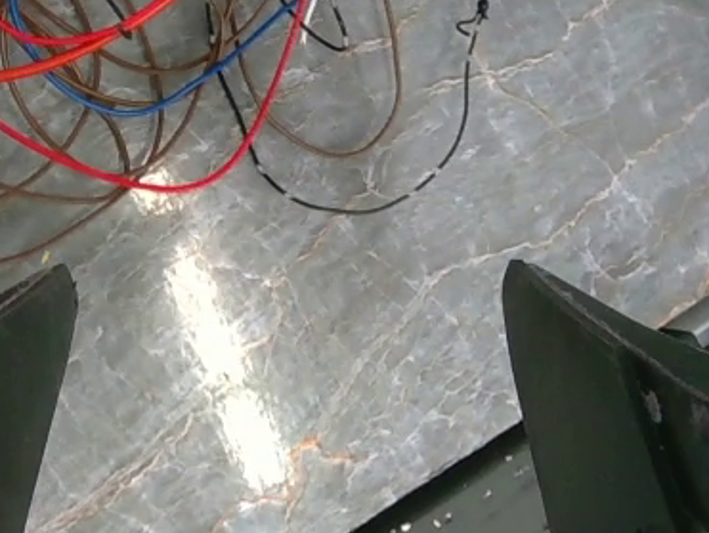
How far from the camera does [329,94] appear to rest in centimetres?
26.5

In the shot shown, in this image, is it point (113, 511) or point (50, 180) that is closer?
point (50, 180)

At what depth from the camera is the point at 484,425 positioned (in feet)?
1.033

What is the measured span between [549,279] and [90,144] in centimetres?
15.3

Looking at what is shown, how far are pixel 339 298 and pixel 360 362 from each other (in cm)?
2.6

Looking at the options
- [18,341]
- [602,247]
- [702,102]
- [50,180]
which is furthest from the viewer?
[702,102]

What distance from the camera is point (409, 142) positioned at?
283 millimetres

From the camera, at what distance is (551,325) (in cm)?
12.6

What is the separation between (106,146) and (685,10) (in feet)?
0.895

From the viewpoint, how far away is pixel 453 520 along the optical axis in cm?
31.0

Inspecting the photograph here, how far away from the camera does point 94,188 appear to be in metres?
0.229

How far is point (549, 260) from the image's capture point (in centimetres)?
32.3

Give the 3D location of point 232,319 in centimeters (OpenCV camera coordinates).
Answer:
(-4.2, 1.8, 25.7)

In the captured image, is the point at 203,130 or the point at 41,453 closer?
the point at 41,453

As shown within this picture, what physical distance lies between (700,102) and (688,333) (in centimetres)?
10.9

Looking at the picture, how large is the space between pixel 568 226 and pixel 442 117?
7.8 cm

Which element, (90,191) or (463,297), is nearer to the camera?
(90,191)

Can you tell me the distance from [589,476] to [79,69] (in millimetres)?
184

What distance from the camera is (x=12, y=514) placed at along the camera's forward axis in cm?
11.7

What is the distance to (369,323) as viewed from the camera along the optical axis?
28.3 centimetres

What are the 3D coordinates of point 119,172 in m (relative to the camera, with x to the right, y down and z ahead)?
(-0.075, -0.030, 0.232)

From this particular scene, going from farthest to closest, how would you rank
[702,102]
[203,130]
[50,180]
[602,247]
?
[702,102], [602,247], [203,130], [50,180]

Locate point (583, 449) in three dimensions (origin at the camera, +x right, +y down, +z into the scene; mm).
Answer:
(33, 26, 114)
